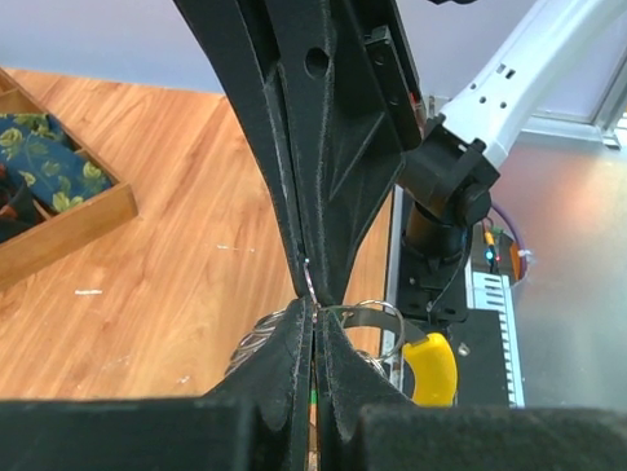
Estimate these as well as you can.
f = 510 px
Input: Along the viewing direction, how far away is point (x=44, y=330)? In centimetres, please.
Output: 47.2 cm
Input: Please compute the straight-line distance between point (x=61, y=139) and point (x=166, y=302). In centimetres, please.
Output: 24.9 cm
Input: Quick one: point (x=171, y=316) or point (x=557, y=230), which is farther out from the camera?
Output: point (x=557, y=230)
Input: Estimate depth: point (x=61, y=139). In centimetres, please.
Output: 59.1 cm
Input: Need depth of point (x=610, y=400) from the camera. In centimetres, please.
Output: 45.0 cm
Input: How far off is point (x=171, y=316) from point (x=610, y=400)? In centimetres, please.
Output: 41.8 cm
Input: Quick one: point (x=166, y=302) nearer the lens than point (x=299, y=286)? Answer yes or no.
Output: no
